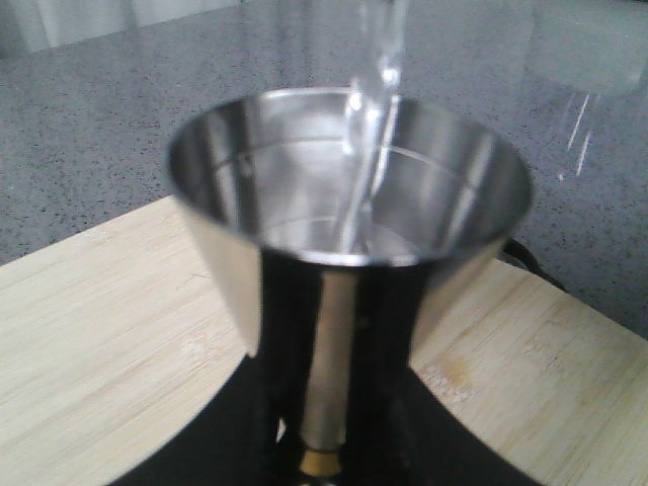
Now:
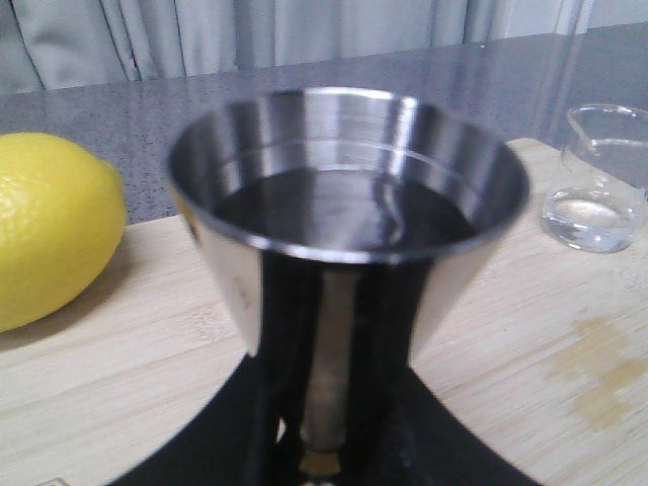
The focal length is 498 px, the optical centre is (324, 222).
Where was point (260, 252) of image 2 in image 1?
moved
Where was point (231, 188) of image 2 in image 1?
moved
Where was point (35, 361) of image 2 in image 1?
out of view
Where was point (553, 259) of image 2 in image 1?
hidden
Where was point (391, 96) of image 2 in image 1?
moved
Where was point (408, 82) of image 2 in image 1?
[206, 58]
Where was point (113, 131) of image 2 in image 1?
out of view
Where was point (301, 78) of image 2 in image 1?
[77, 64]
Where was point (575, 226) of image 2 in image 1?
hidden
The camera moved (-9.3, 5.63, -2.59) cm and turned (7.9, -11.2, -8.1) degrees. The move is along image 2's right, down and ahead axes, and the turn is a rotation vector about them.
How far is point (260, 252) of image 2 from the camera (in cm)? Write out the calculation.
Match in image 1: it moved, so can't triangulate
Estimated depth ≈ 5.2 cm
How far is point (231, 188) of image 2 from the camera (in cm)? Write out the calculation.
Match in image 1: it moved, so can't triangulate
Estimated depth ≈ 9.0 cm
